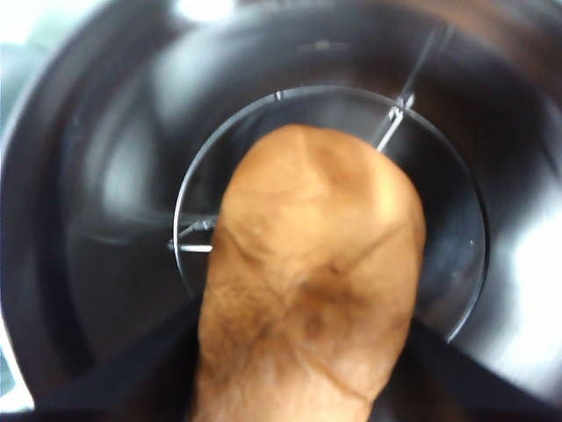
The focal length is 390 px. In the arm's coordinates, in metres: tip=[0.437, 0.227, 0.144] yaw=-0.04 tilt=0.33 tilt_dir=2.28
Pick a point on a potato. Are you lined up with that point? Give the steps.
Potato: at (313, 280)
Going straight down, the gripper lands at: (291, 304)
Error right in the picture ≈ 0.012 m
Error up in the picture ≈ 0.020 m
Picture right, in the arm's axes = (cos(yaw), sin(yaw)) = (cos(-0.04), sin(-0.04)) = (0.999, -0.040)
Picture up, in the arm's axes = (-sin(yaw), cos(yaw)) = (0.040, 0.999)
Move = error right × picture right + error up × picture up = 0.012 × (0.999, -0.040) + 0.020 × (0.040, 0.999) = (0.013, 0.019) m
New position = tip + move = (0.437, 0.227) + (0.013, 0.019) = (0.450, 0.246) m
Distance to move = √(0.013² + 0.019²) = 0.023 m
Lined up (within 0.02 m)? 0.023 ≥ 0.02, so no
